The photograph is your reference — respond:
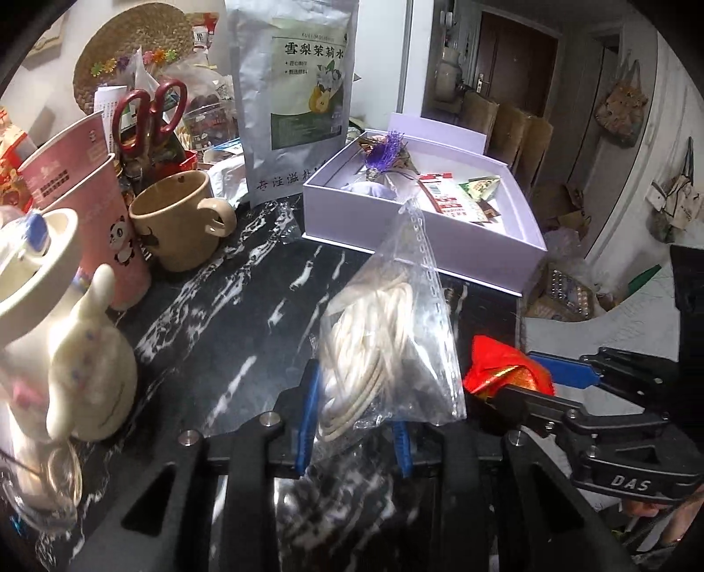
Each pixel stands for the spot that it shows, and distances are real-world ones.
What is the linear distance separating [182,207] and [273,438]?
192 mm

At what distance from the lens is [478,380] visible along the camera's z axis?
0.419 ft

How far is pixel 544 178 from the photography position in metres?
2.201

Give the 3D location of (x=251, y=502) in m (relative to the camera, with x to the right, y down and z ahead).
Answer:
(-0.023, 0.047, 0.046)

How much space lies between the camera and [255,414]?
0.152 m

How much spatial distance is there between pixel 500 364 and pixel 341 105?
1.156ft

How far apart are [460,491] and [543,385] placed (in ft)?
0.327

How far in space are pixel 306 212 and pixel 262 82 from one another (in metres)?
0.152

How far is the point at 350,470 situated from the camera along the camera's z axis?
133 millimetres

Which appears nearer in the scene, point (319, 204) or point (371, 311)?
point (371, 311)

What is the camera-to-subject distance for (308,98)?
24.5cm

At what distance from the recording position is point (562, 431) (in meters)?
0.084

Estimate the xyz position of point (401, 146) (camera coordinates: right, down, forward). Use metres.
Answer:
(0.061, -0.184, 0.287)

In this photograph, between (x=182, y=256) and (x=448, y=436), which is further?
(x=182, y=256)

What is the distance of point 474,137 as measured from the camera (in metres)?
0.473

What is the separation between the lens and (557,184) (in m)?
1.947

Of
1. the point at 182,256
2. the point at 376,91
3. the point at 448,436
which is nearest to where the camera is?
the point at 448,436

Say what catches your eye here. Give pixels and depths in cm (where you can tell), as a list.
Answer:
- cream figurine (88, 370)
- clear plastic bag (387, 335)
- dark marble counter (247, 308): 20.4 cm
- beige mug (181, 220): 18.4 cm
